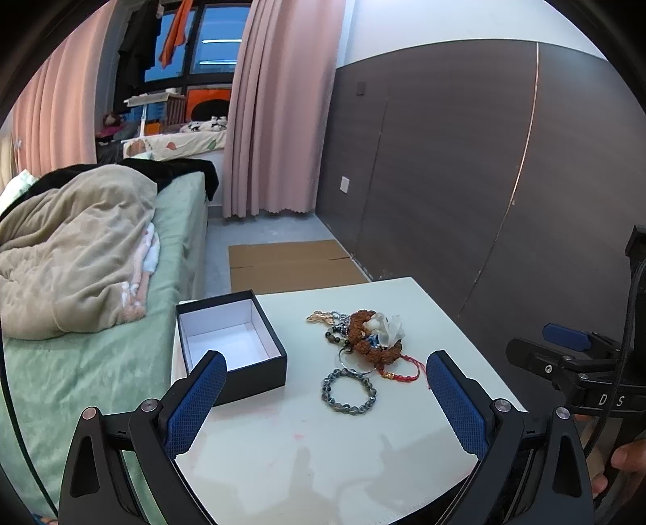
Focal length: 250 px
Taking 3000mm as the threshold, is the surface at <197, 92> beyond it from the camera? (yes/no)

no

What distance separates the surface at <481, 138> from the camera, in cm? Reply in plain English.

The distance from the camera to the surface at <481, 138> is 56.3cm.

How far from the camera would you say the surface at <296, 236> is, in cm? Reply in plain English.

The range from the camera to the surface at <296, 236> is 157.0cm.

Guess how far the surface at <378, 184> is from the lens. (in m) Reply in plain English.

The camera is separated from the surface at <378, 184> by 1.113m.

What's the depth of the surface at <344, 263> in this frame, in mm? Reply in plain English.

The surface at <344, 263> is at a depth of 1362mm.

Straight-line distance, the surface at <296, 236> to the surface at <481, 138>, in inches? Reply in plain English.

Going straight from the surface at <296, 236> to the surface at <481, 138> covers 48.0in.

